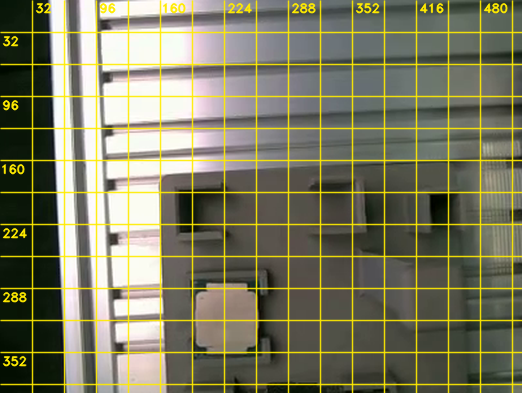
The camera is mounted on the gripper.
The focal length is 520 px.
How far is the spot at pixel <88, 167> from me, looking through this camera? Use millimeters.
381 mm.
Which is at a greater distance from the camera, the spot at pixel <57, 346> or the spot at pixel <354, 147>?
The spot at pixel <57, 346>.
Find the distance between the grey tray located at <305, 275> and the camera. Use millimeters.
373 mm.
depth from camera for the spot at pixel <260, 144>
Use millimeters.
384 mm.
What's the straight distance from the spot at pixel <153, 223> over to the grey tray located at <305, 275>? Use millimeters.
117 mm.
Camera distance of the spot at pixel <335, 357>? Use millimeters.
371 mm.
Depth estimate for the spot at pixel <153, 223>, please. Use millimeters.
380 mm.
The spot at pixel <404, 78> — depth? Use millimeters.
387 mm.
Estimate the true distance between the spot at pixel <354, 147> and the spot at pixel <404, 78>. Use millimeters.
65 mm.
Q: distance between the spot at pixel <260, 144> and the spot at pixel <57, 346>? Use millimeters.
1016 mm.
